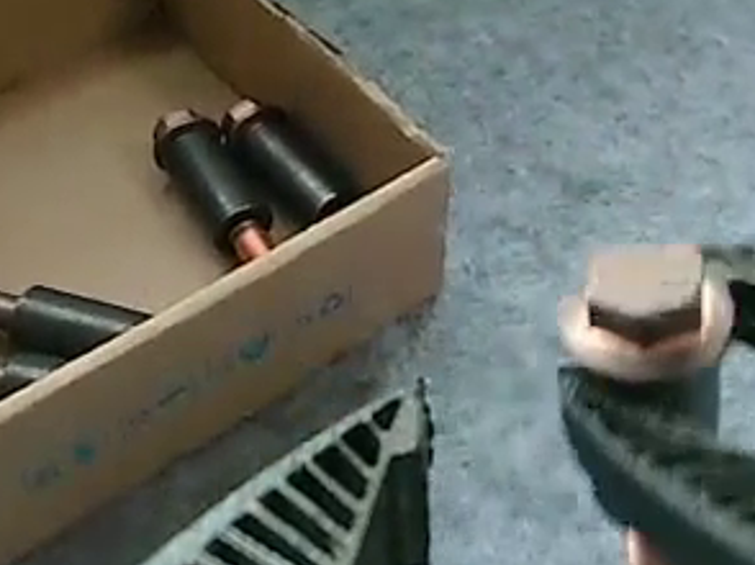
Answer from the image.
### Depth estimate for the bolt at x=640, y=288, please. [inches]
That's 5.6 inches.

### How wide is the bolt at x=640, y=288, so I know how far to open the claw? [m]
Around 0.014 meters, I'd say.

